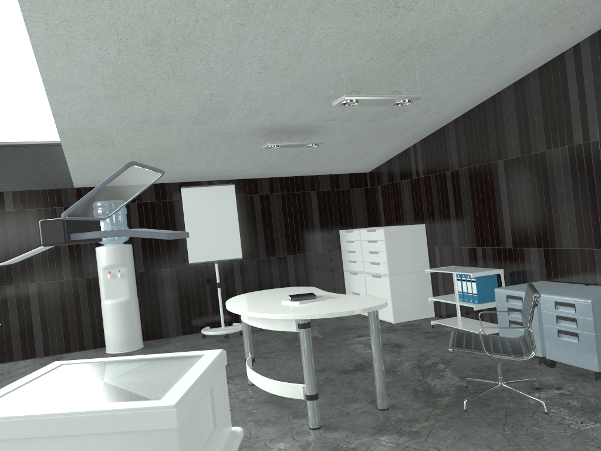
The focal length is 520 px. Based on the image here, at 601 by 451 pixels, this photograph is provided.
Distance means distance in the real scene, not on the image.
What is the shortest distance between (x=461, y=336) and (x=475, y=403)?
1.46ft

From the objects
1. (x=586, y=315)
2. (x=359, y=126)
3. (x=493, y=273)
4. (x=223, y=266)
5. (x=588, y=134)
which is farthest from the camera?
(x=223, y=266)

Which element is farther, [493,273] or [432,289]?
[432,289]

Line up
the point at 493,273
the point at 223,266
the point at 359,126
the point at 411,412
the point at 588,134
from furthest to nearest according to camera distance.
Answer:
the point at 223,266 → the point at 359,126 → the point at 493,273 → the point at 588,134 → the point at 411,412

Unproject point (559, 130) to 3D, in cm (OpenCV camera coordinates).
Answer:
(223, -82, 449)

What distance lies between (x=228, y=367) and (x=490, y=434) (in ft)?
8.76

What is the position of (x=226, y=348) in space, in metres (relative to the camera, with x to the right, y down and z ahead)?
(-0.82, 1.37, 5.79)

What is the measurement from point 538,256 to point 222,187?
3706mm

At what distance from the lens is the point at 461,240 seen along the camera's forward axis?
231 inches

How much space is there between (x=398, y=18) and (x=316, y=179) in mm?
4050

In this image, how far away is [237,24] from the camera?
328 cm

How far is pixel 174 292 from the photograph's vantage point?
22.0 ft

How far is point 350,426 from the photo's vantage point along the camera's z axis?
3.32 metres

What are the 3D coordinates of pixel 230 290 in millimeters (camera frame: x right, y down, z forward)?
(-930, 875, 6962)

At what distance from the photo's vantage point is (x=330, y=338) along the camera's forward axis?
5832mm

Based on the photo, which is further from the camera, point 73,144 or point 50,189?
point 50,189

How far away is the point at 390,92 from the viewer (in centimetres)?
474

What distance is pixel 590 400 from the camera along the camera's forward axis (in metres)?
3.38

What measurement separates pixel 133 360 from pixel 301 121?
3.89m

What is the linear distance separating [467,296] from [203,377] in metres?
4.45

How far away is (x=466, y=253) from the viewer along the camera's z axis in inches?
229

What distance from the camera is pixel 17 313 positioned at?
608cm

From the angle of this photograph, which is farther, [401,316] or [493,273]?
[401,316]
